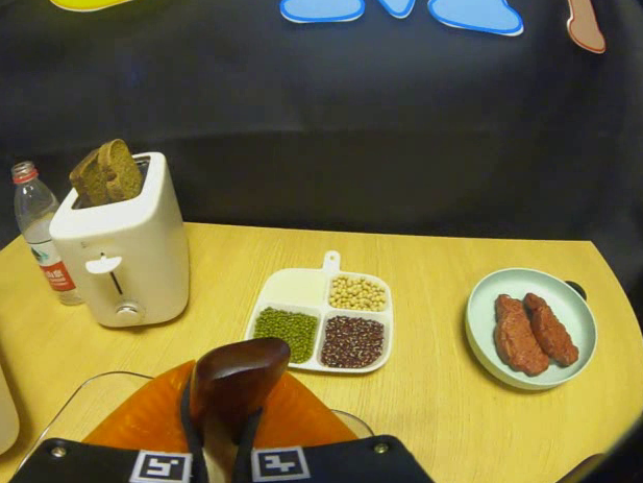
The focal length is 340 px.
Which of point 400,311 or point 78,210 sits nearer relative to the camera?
point 78,210

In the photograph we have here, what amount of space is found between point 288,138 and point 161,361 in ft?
1.203

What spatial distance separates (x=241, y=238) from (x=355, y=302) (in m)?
0.224

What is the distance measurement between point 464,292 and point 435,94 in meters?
0.296

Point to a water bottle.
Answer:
(40,230)

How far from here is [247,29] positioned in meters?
0.355

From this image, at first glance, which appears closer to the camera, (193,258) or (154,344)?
(154,344)

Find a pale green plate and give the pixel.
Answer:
(480,349)

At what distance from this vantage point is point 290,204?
1.695 feet

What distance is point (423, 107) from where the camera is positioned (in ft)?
1.376

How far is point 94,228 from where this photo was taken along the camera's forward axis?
0.849 ft

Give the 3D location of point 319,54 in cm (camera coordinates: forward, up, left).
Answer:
(38.0, 27.3, -1.6)

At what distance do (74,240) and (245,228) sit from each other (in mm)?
304

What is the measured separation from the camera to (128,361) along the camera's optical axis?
0.304 m

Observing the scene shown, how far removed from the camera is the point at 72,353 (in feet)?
0.967

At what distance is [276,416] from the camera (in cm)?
9.8

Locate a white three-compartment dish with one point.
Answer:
[324,320]

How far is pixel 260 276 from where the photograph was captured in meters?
0.443

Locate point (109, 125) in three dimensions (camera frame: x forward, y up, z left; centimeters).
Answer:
(42.8, 21.4, 32.9)

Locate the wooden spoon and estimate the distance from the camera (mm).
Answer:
(236,376), 85 mm

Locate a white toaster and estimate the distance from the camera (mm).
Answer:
[125, 256], 283 mm
